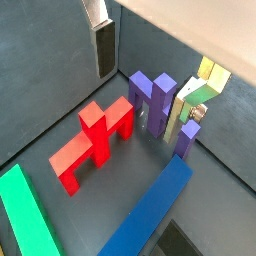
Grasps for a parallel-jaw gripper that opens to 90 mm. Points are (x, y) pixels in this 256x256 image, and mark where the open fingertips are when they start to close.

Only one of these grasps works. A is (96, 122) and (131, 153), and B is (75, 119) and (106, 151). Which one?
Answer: B

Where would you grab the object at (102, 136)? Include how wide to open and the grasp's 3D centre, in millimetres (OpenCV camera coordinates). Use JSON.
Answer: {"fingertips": [[77, 120], [111, 140]], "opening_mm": 68, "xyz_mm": [-52, 2, 262]}

